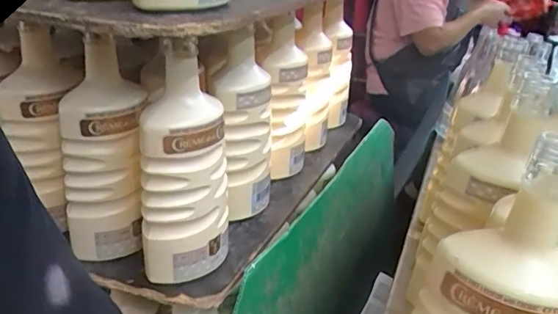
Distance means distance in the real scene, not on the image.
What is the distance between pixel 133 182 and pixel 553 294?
0.367 meters

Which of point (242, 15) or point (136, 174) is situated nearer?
point (242, 15)

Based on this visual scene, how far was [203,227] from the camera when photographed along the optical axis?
0.484m

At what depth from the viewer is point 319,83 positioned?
2.283 feet

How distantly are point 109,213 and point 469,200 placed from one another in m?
0.340

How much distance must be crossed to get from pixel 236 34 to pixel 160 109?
139 mm

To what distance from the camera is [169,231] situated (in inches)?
18.59

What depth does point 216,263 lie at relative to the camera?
518 mm

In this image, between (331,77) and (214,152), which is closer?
(214,152)

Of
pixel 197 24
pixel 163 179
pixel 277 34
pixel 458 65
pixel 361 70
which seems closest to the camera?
pixel 197 24

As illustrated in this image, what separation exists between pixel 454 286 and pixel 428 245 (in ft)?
0.616

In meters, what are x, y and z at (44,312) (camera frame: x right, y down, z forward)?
(-0.116, 0.077, 0.252)

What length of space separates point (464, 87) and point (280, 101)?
269mm

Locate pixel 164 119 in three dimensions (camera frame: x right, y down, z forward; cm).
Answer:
(-9.8, -3.2, 43.3)

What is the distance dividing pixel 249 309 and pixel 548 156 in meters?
0.355

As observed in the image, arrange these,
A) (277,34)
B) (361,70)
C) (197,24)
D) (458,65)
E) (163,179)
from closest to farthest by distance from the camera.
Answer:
1. (197,24)
2. (163,179)
3. (277,34)
4. (458,65)
5. (361,70)

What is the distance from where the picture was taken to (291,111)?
646mm

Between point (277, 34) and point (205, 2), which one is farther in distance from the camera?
point (277, 34)

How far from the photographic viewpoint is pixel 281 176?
691 millimetres

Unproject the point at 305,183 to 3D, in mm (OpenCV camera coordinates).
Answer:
(35, 36, 693)

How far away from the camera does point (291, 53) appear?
2.024 feet

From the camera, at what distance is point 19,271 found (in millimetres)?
233

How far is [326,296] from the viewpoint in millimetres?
772
